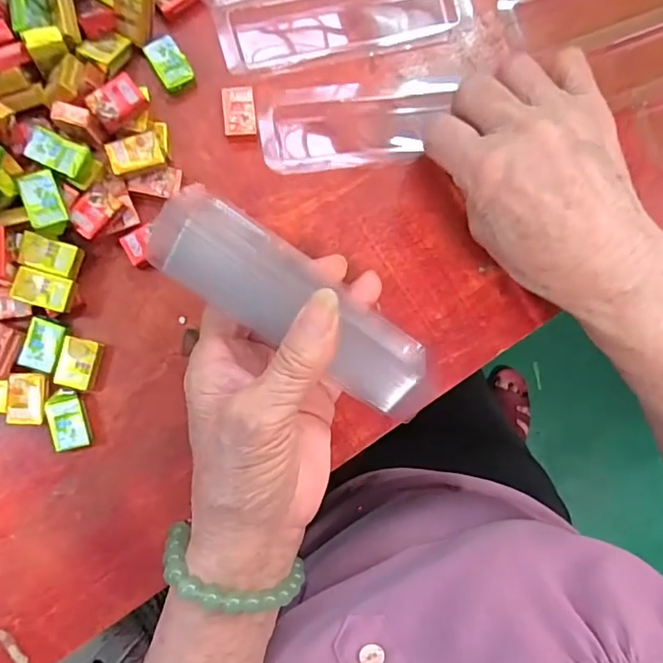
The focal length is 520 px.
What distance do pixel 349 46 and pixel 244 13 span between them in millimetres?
58

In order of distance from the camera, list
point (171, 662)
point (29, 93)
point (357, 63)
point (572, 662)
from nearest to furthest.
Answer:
1. point (572, 662)
2. point (171, 662)
3. point (29, 93)
4. point (357, 63)

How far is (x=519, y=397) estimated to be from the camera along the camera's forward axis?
947 mm

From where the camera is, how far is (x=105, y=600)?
266mm

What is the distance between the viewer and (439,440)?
556 mm

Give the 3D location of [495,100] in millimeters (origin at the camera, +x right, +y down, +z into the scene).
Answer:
(75, -103, 244)

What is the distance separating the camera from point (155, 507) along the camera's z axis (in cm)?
27.6

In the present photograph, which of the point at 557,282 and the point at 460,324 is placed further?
the point at 460,324

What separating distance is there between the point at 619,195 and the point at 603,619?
0.194 metres

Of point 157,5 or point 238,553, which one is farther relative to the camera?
point 157,5

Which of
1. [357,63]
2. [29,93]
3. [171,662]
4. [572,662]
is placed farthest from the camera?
[357,63]

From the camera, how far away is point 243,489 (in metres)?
0.205

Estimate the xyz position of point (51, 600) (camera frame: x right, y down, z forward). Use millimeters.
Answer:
(-143, 139, 265)

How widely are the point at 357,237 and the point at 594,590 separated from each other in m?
0.220

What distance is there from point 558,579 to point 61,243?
0.300 metres

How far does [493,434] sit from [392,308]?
0.317 metres

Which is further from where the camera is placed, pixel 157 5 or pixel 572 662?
pixel 157 5

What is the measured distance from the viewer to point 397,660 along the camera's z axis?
23.9 cm

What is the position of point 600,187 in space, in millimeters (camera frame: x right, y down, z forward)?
(122, -64, 234)

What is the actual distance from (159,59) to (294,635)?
315 millimetres

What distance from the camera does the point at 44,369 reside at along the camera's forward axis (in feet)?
0.904

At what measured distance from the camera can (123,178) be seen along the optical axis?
288 mm

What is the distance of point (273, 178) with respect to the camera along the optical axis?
30.1 centimetres
